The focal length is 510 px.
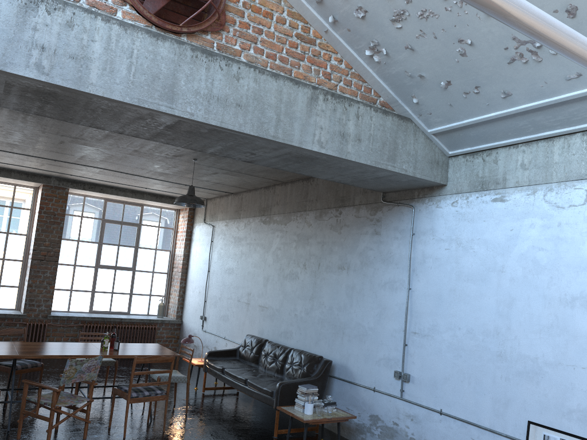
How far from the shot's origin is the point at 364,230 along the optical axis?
24.1 feet

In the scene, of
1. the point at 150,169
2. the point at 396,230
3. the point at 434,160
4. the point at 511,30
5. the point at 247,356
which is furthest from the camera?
the point at 150,169

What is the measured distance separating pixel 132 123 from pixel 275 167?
1850mm

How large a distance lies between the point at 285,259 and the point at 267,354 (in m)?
1.68

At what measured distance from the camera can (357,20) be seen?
498 centimetres

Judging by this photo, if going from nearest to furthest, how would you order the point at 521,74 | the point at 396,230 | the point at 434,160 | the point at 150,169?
the point at 521,74 → the point at 434,160 → the point at 396,230 → the point at 150,169

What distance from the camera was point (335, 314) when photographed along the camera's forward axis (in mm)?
7656

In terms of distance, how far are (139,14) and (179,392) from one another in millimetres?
6475

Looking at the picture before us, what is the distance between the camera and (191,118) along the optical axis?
4443mm

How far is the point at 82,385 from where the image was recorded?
341 inches

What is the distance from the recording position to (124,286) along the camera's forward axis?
12957 millimetres

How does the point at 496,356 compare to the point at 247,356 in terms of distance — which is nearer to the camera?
the point at 496,356

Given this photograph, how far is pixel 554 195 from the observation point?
5.00m

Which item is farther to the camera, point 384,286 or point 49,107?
point 384,286

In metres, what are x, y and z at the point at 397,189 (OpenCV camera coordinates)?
(1.38, -0.41, 6.72)

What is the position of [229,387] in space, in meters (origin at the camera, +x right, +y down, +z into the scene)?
(-1.16, 3.02, 9.17)

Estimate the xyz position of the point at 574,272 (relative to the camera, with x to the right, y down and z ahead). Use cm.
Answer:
(261, 49, 472)

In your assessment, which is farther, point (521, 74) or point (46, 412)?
point (46, 412)

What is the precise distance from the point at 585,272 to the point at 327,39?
341 cm

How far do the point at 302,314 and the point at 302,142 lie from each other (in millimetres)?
4067

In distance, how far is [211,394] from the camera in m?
8.85

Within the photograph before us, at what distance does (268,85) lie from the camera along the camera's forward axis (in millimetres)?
4878

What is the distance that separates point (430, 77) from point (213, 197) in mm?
7873
